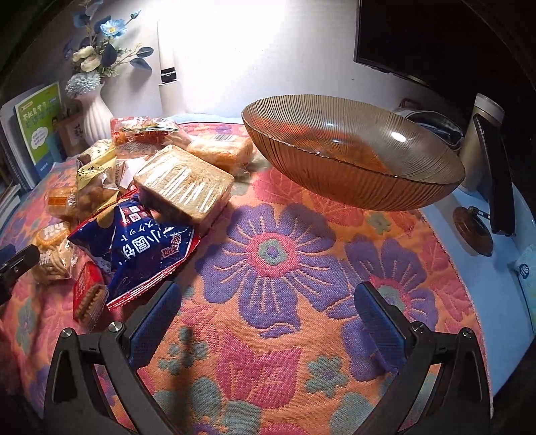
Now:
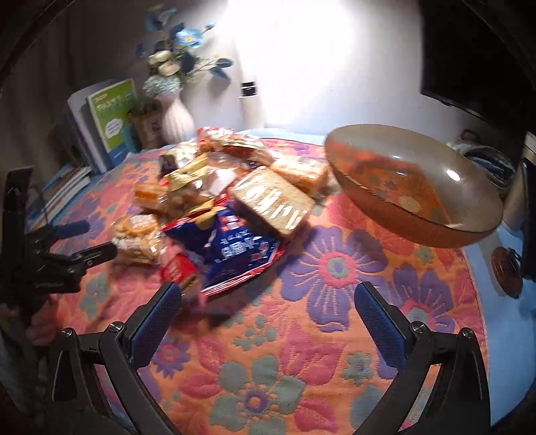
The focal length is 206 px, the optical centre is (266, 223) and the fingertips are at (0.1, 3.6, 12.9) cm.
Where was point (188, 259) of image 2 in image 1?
[98, 267]
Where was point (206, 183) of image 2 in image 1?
[115, 177]
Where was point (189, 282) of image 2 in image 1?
[92, 295]
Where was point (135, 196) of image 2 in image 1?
[48, 205]
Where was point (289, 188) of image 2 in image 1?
[203, 165]
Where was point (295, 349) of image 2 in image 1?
[235, 365]
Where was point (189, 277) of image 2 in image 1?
[92, 289]
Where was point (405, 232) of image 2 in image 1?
[353, 195]
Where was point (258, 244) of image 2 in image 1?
[170, 236]
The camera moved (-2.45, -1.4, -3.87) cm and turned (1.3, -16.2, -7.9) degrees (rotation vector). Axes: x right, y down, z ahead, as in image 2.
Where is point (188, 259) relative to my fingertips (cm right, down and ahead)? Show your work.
In image 1: (98, 267)
Lens distortion: too large to triangulate
Estimated depth: about 19.3 cm
Right of the camera: about -7.7 cm
Down from the camera: about 3.6 cm
Offset = (right, down, depth) - fingertips = (-7.7, 3.6, 19.3) - (0.1, 3.6, 12.9) = (-7.8, 0.0, 6.4) cm
If I closed now, would that point be between the fingertips? no
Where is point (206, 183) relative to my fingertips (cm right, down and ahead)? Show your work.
In image 1: (115, 177)
Lens distortion: too large to triangulate
Estimated depth: about 26.2 cm
Right of the camera: about -7.9 cm
Down from the camera: about -5.3 cm
Offset = (right, down, depth) - fingertips = (-7.9, -5.3, 26.2) - (0.1, 3.6, 12.9) = (-8.0, -8.9, 13.3) cm
If I closed now, would that point be between the fingertips? no
